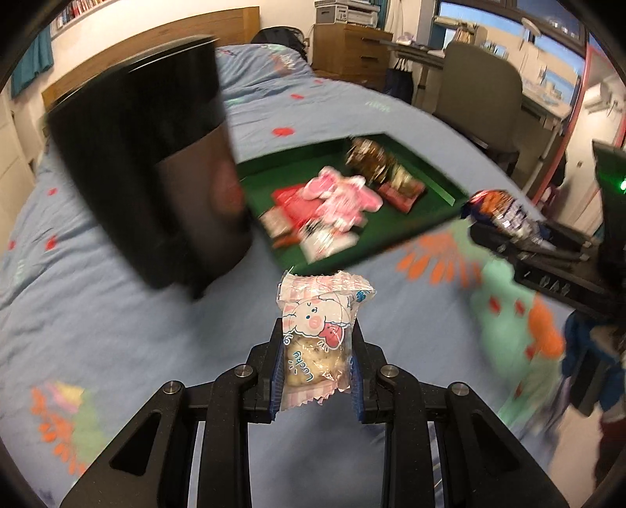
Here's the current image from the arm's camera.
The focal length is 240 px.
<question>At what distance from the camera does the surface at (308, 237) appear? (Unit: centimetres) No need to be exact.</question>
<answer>Approximately 27 centimetres.</answer>
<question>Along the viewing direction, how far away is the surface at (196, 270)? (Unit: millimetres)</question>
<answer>It's about 220 millimetres away.</answer>
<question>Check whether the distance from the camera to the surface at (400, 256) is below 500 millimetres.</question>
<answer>Yes</answer>
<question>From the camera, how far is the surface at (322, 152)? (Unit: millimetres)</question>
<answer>It's roughly 382 millimetres from the lens.</answer>
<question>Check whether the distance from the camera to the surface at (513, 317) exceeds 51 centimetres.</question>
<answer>No</answer>
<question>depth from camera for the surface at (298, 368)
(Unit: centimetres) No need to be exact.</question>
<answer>I'd say 9 centimetres.</answer>
